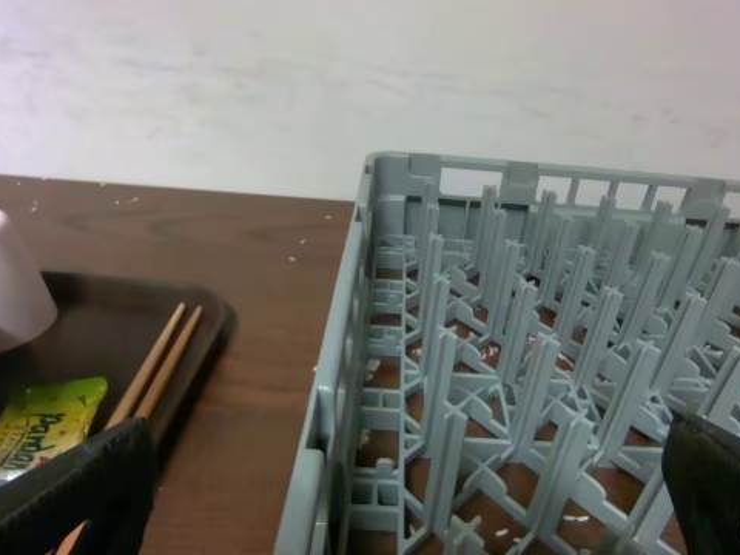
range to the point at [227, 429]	30.8 cm
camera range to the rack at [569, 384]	33.8 cm
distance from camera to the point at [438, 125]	55.4 cm
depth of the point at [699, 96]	51.0 cm
